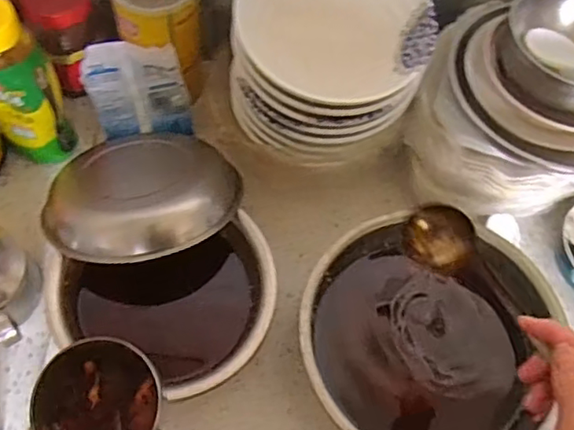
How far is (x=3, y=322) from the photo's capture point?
0.596 metres

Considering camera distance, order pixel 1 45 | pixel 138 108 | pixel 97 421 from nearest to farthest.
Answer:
pixel 97 421
pixel 1 45
pixel 138 108

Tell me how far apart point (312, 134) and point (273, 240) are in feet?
0.494

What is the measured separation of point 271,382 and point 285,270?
0.443 ft

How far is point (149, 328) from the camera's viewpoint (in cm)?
71.9

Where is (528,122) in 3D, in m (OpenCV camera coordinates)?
(0.240, -0.093, 0.630)

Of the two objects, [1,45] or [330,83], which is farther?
[330,83]

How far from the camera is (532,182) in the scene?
66.8 cm

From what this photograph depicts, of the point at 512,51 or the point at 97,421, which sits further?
the point at 512,51

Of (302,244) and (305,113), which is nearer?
(305,113)

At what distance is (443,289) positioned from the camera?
67.4cm

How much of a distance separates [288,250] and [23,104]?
345 millimetres

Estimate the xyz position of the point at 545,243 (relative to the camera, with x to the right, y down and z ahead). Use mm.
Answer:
(312, 35, 763)

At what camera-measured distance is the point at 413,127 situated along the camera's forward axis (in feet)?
2.259

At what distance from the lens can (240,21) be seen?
0.593 meters

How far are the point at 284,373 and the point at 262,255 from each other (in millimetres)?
143

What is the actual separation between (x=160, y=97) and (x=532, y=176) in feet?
1.400

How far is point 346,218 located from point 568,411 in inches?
15.25

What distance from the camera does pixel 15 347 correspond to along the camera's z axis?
0.652m

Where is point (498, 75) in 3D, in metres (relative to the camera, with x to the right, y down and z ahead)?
(0.212, -0.141, 0.635)

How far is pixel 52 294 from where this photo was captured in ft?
1.950

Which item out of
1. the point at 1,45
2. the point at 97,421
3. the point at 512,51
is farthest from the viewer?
the point at 512,51

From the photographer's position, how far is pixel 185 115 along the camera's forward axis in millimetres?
740
